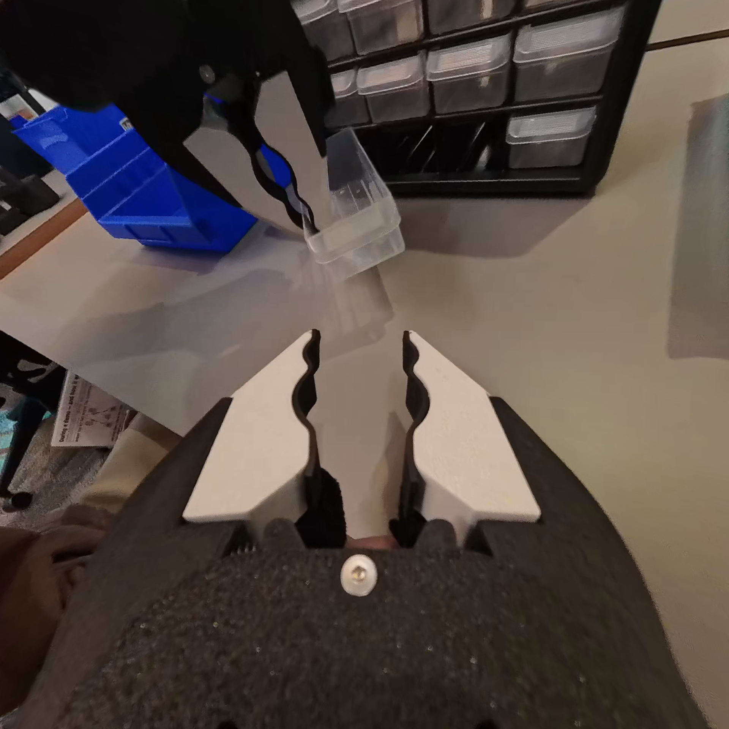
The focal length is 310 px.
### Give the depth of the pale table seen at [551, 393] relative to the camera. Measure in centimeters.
17.3 cm

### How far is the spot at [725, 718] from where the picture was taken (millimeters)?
101 mm

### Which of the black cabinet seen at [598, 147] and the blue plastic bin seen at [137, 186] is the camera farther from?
the blue plastic bin

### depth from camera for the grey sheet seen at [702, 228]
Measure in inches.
8.0 in

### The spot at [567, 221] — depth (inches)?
9.5 in

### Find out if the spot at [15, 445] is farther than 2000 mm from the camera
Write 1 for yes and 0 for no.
0

